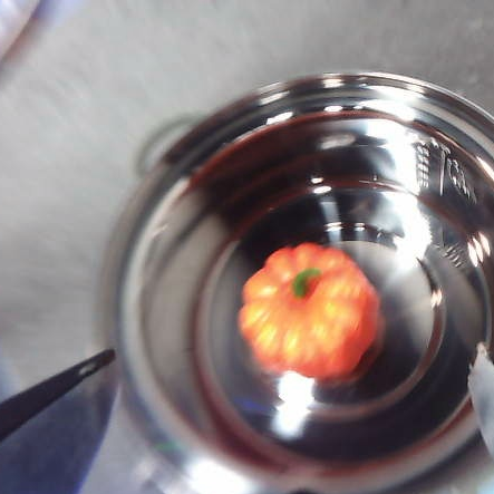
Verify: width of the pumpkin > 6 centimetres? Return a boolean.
true

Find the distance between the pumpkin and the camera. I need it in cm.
about 27 centimetres

